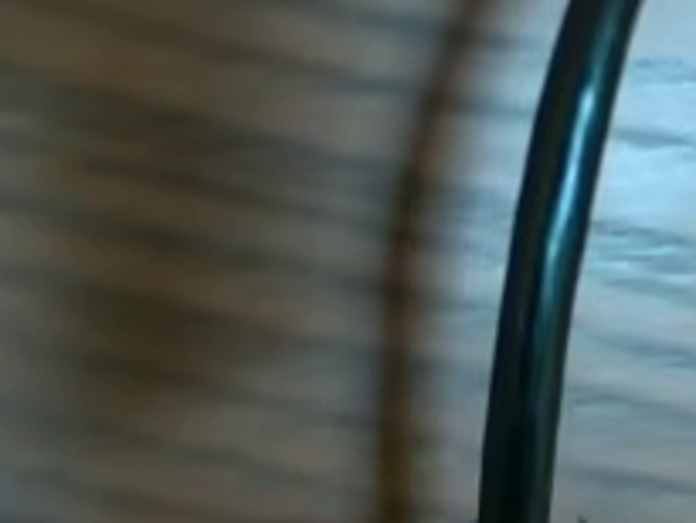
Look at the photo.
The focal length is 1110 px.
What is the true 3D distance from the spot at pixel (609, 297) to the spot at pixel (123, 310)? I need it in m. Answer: About 0.04 m, straight-line.
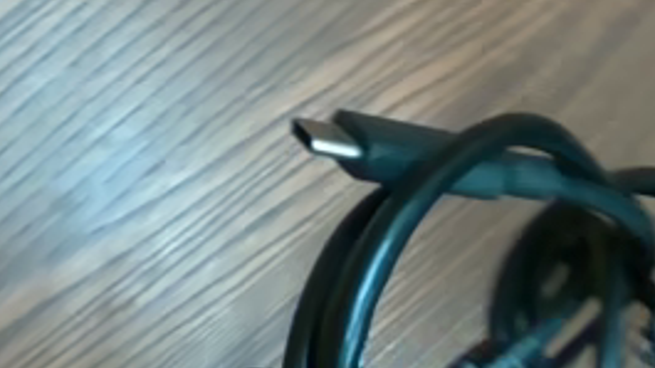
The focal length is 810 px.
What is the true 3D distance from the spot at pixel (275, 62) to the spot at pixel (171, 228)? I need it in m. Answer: About 0.08 m, straight-line.
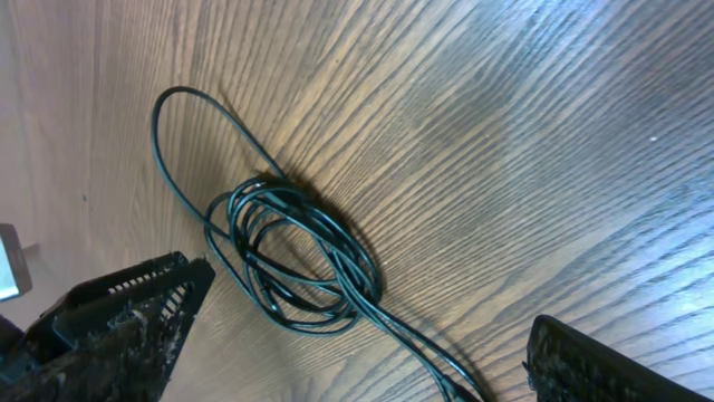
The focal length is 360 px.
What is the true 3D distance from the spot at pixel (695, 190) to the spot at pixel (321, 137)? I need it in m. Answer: About 0.18 m, straight-line.
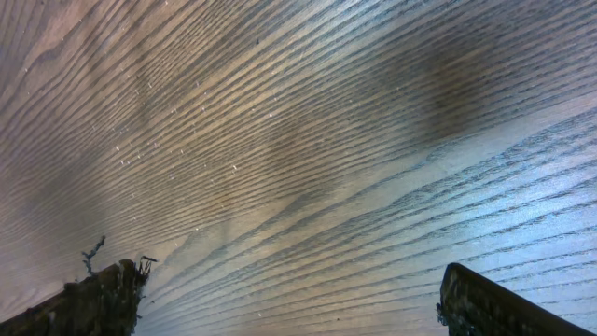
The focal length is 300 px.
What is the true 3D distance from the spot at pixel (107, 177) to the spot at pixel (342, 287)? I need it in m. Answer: About 0.19 m, straight-line.
